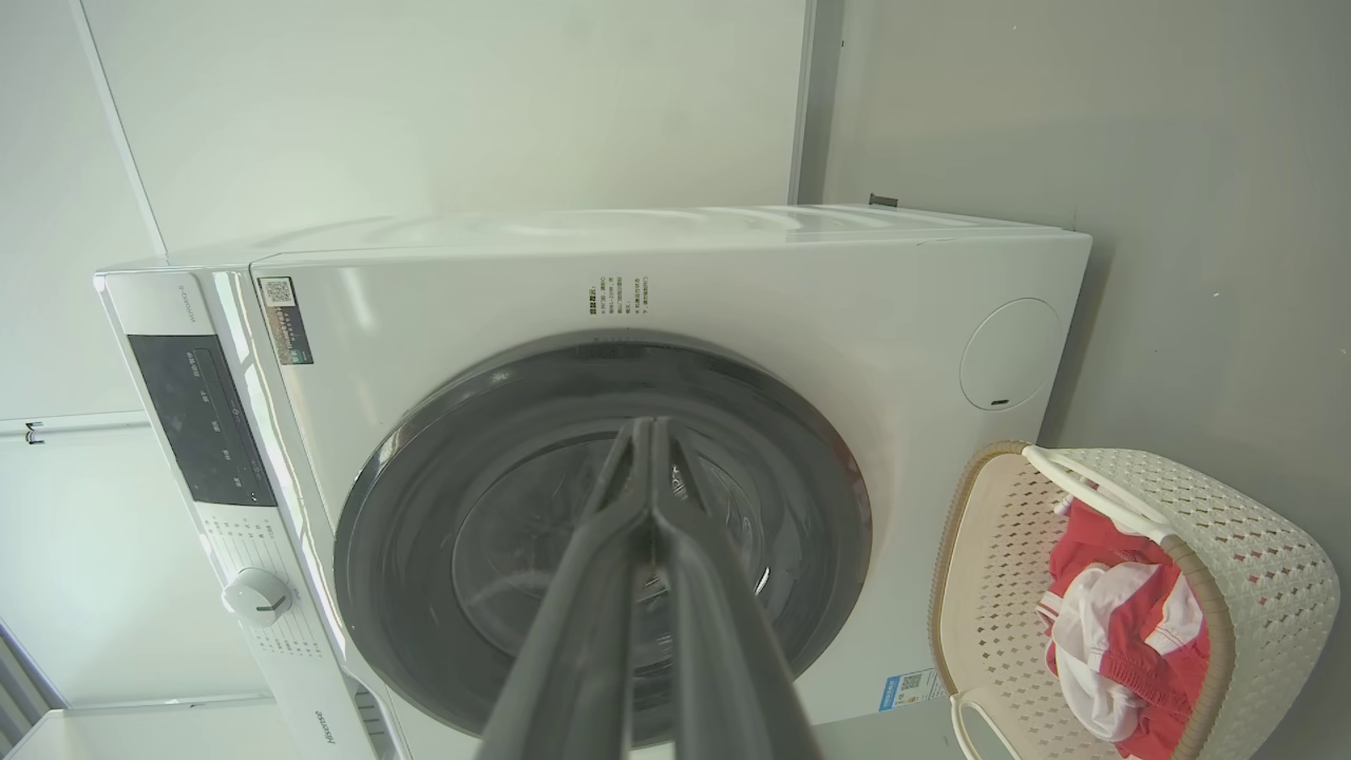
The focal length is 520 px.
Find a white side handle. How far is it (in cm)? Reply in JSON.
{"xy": [1109, 497], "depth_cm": 33.3}
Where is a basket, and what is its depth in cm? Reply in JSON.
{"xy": [1254, 566], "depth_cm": 28.5}
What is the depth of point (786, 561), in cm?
52.3
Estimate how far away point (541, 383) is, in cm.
40.6
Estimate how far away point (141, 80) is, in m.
0.822
